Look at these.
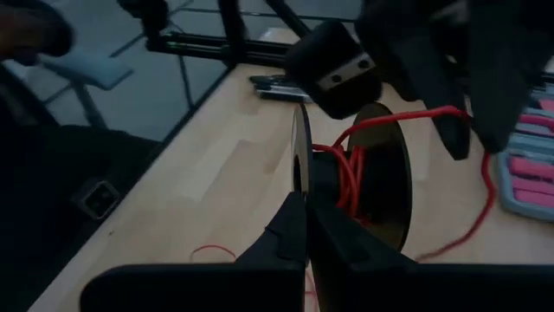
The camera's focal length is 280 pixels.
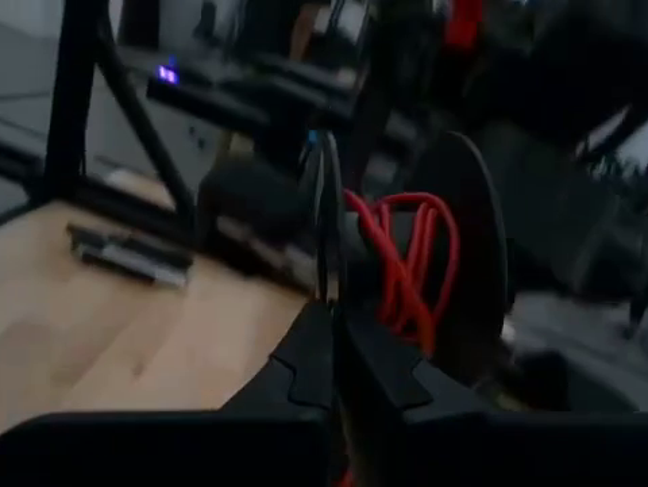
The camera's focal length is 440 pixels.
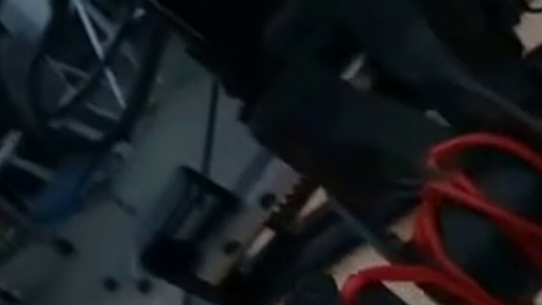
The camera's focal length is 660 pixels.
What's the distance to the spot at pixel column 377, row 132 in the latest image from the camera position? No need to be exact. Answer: That's 19 cm.
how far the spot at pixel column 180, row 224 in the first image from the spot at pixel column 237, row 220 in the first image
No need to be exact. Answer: Around 8 cm, point to point.
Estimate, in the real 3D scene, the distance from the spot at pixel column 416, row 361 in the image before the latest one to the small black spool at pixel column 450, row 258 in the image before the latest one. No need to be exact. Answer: I get 6 cm.
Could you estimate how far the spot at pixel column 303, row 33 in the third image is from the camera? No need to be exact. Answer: The depth is 21 cm.
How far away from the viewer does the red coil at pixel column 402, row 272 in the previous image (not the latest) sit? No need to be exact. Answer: Maybe 12 cm.
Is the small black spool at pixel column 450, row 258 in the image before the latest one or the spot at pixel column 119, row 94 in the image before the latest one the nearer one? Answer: The small black spool at pixel column 450, row 258 in the image before the latest one is in front.
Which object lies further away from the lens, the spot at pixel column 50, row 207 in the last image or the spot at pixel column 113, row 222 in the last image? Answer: I'd go with the spot at pixel column 113, row 222 in the last image.
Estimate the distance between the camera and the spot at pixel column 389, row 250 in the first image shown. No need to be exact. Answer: Looks like 6 cm.
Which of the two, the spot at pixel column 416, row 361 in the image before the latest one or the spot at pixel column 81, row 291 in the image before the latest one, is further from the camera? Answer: The spot at pixel column 81, row 291 in the image before the latest one is further away.
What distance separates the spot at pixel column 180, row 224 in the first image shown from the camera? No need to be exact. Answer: Approximately 39 cm.
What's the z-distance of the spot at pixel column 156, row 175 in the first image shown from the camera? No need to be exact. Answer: The spot at pixel column 156, row 175 in the first image shown sits about 45 cm away.
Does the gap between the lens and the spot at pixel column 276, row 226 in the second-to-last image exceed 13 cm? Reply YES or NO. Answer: YES
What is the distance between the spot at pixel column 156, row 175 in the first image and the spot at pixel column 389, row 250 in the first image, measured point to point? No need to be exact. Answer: 45 cm or so.
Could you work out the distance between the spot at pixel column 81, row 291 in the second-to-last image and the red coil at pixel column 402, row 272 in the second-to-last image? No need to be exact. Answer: Straight line: 43 cm.
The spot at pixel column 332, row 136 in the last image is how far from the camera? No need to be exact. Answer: 19 cm.
